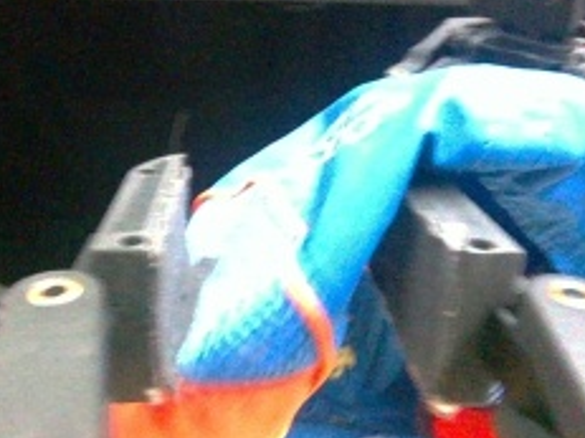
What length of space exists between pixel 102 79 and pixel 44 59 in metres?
0.158

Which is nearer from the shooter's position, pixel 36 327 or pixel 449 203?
pixel 36 327

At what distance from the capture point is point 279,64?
4.010 feet

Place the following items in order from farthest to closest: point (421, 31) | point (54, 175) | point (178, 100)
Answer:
point (54, 175)
point (178, 100)
point (421, 31)

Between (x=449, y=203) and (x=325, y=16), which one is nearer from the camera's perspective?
(x=449, y=203)

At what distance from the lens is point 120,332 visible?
2.97 inches

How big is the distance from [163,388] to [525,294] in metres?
0.051

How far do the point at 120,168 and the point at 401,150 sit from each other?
1.379 meters

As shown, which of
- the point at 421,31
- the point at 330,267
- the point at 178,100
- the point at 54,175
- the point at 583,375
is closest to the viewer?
the point at 583,375

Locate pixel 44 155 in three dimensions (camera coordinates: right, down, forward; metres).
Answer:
(-0.659, -0.167, 1.389)

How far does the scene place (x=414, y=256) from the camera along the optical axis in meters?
0.086

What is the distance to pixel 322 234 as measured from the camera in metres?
0.086

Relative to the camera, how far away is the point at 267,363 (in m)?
0.086

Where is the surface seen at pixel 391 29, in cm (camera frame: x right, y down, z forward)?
(20.6, -40.1, 116.5)

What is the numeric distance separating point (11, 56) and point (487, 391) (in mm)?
1472

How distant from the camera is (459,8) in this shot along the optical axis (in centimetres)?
106.3

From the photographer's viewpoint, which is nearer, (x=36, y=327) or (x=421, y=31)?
(x=36, y=327)

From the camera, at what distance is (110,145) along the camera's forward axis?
1.357 meters

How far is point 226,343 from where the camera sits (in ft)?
0.274

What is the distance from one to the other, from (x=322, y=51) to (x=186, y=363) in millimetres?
1183

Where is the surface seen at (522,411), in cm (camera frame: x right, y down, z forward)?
(2.9, 2.4, 7.4)

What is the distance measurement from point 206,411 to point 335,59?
1.187 metres

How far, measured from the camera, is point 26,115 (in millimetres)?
1346
